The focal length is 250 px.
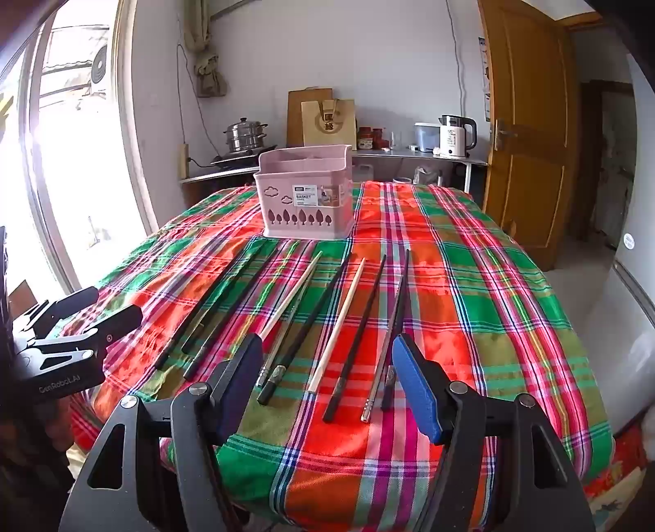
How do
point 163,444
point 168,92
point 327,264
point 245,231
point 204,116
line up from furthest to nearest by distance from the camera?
point 204,116
point 168,92
point 245,231
point 327,264
point 163,444

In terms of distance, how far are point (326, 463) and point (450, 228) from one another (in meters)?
0.41

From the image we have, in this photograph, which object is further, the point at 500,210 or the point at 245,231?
the point at 500,210

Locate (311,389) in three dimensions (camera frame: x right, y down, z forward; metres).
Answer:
(-0.011, 0.088, 0.180)

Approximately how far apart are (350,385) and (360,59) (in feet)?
6.01

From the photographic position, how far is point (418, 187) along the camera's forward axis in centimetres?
62.6

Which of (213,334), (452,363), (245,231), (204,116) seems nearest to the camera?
(452,363)

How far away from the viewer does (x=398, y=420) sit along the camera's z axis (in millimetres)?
151

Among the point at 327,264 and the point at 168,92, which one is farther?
the point at 168,92

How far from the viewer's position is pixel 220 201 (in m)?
0.66

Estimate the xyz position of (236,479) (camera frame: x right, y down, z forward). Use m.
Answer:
(-0.058, 0.135, 0.117)

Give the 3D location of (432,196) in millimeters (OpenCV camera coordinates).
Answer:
(263, -194, 563)

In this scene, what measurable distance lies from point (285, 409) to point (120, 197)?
66.20 inches

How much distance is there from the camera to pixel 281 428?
0.15 metres

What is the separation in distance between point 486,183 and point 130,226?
2176mm

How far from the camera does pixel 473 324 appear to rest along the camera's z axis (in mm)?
218

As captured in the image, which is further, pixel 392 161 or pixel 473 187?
pixel 392 161

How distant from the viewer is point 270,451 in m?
0.14

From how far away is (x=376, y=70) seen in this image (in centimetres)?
123.1

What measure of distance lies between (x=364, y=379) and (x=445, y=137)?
132.0cm

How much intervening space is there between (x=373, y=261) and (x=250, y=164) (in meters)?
1.26

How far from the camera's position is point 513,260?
296 mm

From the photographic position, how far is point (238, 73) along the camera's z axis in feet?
4.36
